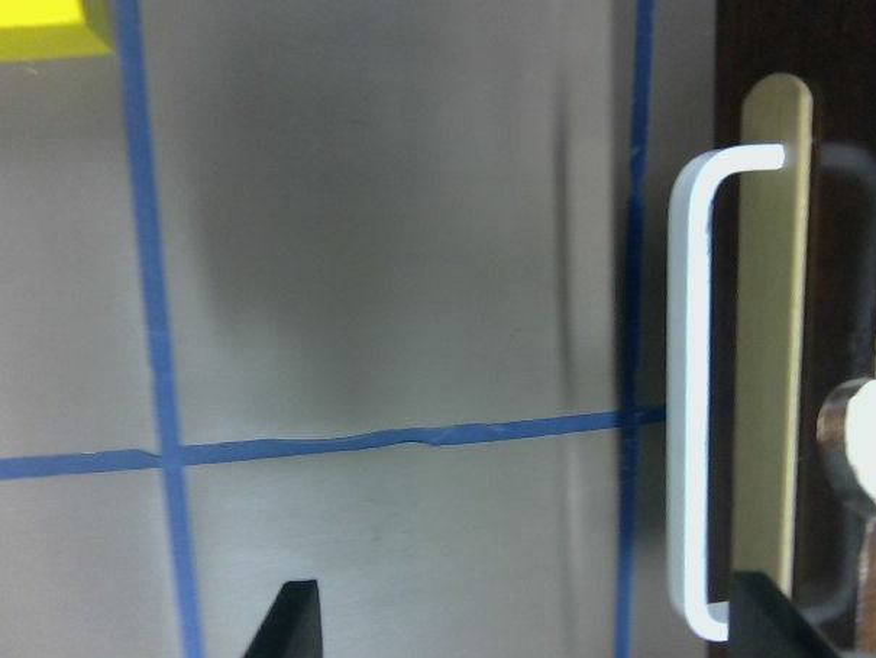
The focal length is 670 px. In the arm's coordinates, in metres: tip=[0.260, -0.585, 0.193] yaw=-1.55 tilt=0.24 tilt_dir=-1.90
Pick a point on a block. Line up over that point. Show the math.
Block: at (39, 29)
Where the gripper would land: (404, 389)
Offset right in the image: about -0.140 m
Offset up in the image: about 0.159 m
Image right, in the arm's axes = (cos(yaw), sin(yaw)) = (cos(-1.55), sin(-1.55)) = (0.021, -1.000)
Image up, in the arm's axes = (-sin(yaw), cos(yaw)) = (1.000, 0.021)
Move = offset right * image right + offset up * image up = -0.140 * (0.021, -1.000) + 0.159 * (1.000, 0.021) = (0.156, 0.143) m
Target = tip + move = (0.260, -0.585) + (0.156, 0.143) = (0.416, -0.442) m
Distance to move = sqrt(0.156^2 + 0.143^2) = 0.212 m
Lined up already (within 0.02 m)? 0.212 >= 0.02, so no
